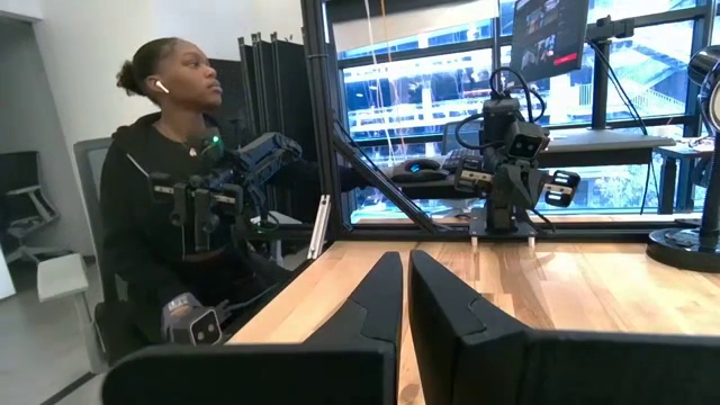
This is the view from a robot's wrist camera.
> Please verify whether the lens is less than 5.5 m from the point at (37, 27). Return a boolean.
true
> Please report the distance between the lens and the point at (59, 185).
3.12 m
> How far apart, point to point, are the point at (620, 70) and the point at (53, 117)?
4.78 m
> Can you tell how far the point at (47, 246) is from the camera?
3.27 m
